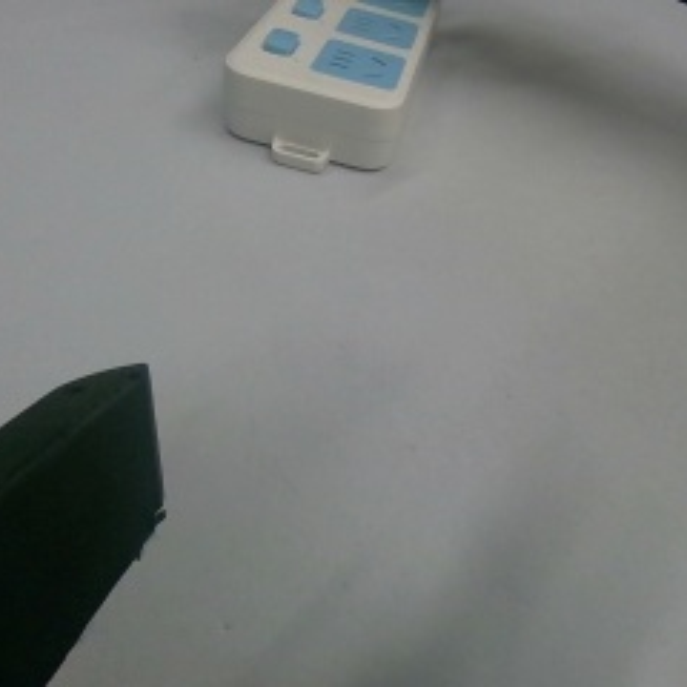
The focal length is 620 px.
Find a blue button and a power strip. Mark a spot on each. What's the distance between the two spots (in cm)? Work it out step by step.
Blue button: at (284, 38), depth ≈ 25.5 cm
Power strip: at (324, 61), depth ≈ 24.9 cm
Gap in the image plane ≈ 2.1 cm
Depth gap = 25.5 − 24.9 = 0.6 cm
Distance = √(gap in the image plane² + depth gap²) = √(2.1² + 0.6²) = 2.2 cm
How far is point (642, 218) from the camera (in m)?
0.275
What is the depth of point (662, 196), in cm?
29.2
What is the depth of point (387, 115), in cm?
23.8
